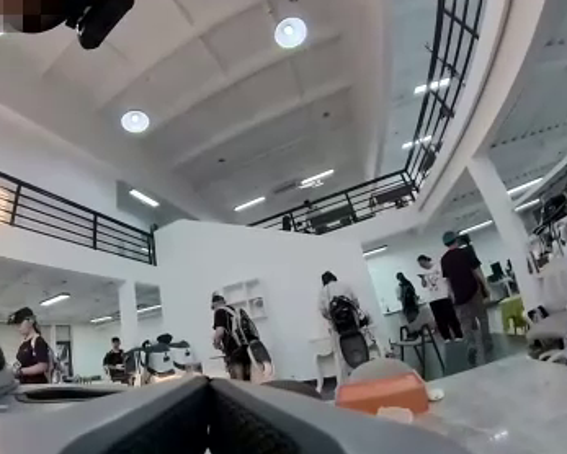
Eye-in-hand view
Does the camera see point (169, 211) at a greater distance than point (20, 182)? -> Yes
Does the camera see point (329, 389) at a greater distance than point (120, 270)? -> No
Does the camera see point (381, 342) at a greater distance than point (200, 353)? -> No
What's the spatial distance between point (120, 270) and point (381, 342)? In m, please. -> 4.35 m
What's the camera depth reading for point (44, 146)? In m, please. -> 2.95 m
